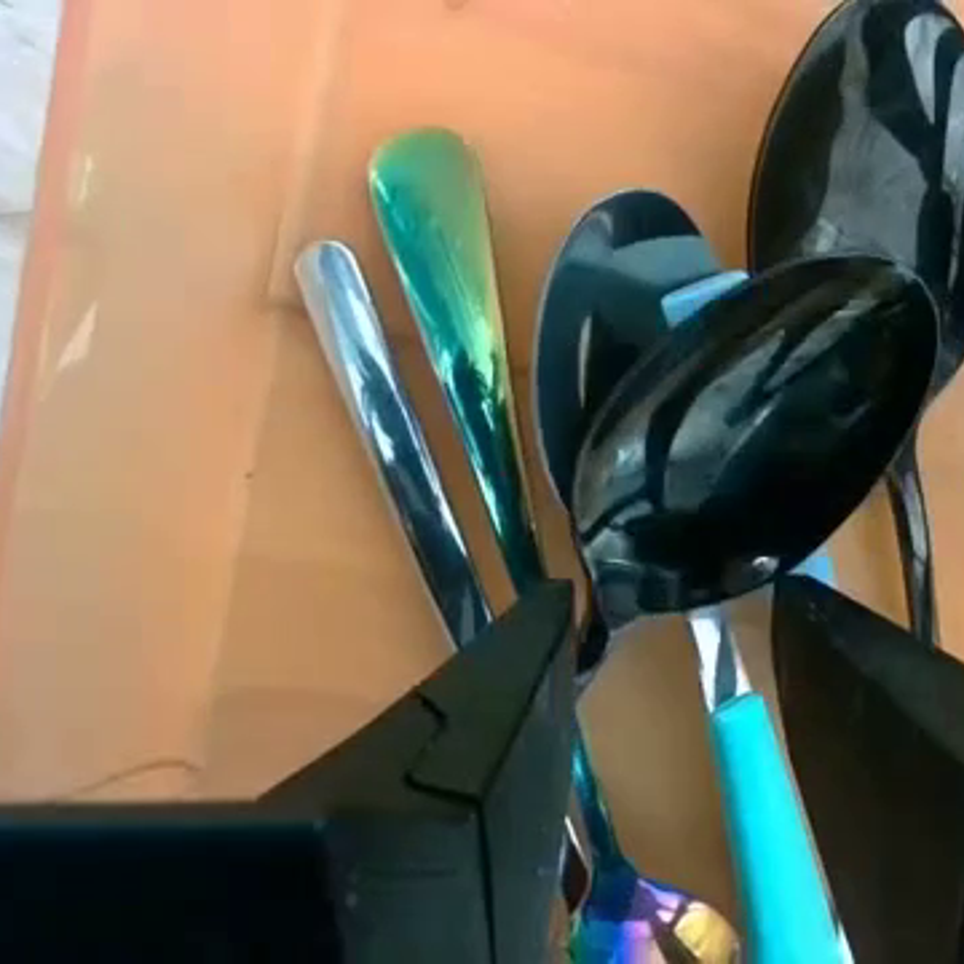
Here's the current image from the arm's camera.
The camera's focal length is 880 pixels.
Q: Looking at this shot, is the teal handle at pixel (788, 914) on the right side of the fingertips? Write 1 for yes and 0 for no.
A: 1
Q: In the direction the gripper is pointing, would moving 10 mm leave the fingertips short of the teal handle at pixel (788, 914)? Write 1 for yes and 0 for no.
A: 1
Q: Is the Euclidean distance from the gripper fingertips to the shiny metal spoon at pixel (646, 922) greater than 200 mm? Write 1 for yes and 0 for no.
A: 0
